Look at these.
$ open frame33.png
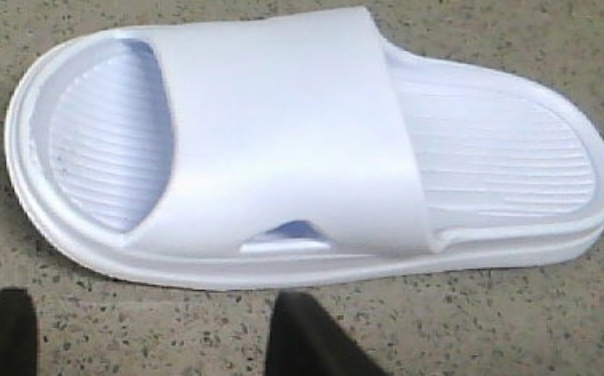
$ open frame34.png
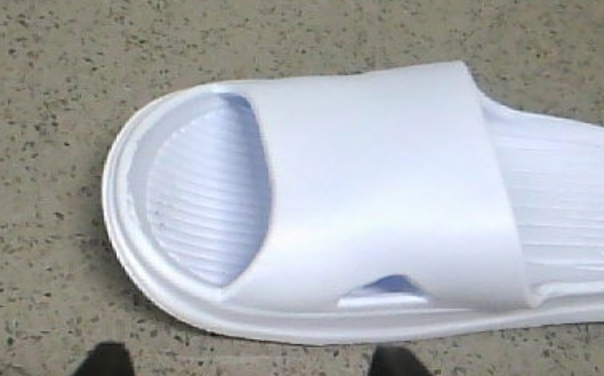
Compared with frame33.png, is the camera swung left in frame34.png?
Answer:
yes
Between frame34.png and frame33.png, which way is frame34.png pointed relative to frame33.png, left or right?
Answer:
left
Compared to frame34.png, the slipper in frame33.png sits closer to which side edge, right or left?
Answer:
left
